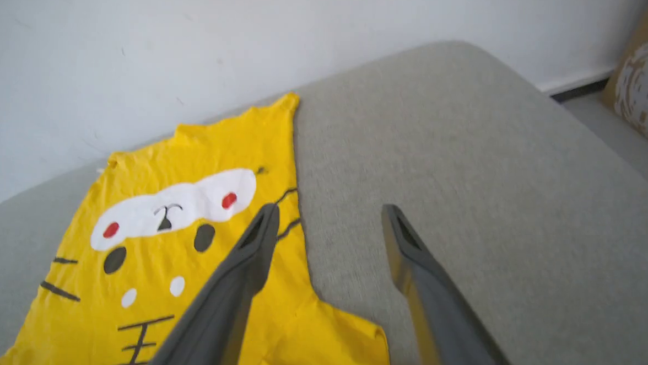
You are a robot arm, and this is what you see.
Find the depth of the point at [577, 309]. 19.3 centimetres
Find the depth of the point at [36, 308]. 30.8 centimetres
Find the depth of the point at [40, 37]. 46.1 centimetres
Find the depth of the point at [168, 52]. 51.2 centimetres
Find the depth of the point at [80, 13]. 44.3 centimetres
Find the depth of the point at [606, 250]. 20.8 centimetres
